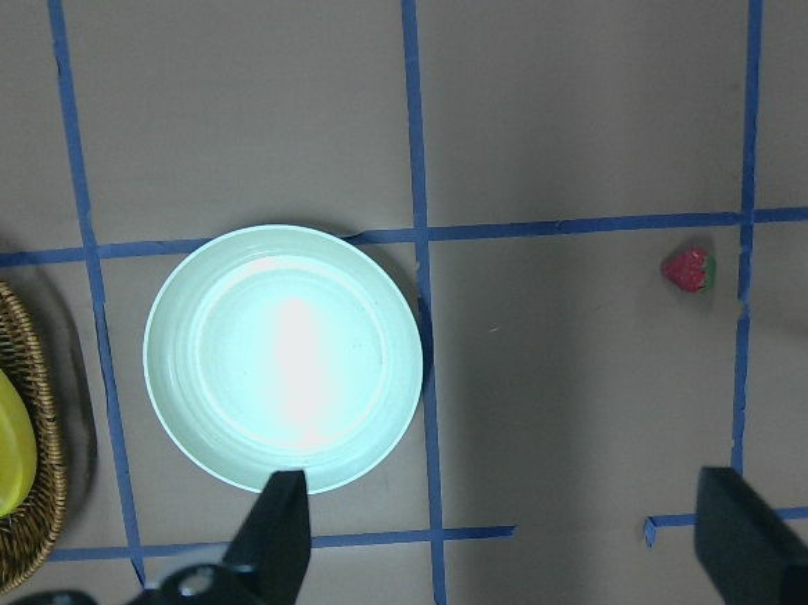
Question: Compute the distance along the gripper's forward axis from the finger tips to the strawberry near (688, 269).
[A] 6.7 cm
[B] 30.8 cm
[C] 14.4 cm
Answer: B

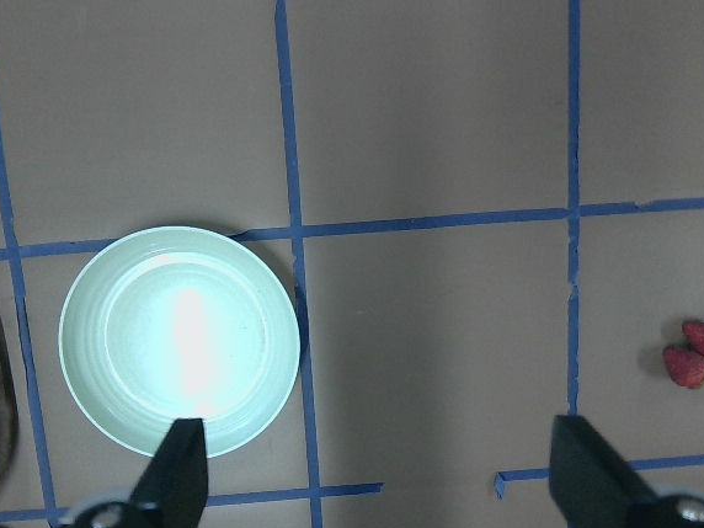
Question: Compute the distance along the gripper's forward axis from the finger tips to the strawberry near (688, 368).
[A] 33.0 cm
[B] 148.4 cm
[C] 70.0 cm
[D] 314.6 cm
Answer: A

